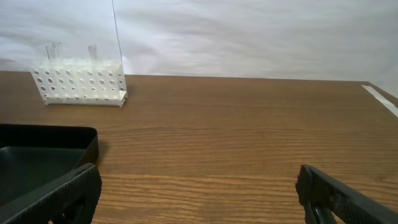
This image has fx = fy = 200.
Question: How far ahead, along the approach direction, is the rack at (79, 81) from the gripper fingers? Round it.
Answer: 35 centimeters

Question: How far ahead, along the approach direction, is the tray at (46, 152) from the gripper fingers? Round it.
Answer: 19 centimeters

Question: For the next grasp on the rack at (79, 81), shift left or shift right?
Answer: left

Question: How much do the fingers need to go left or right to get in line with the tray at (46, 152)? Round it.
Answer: left by 25 centimeters

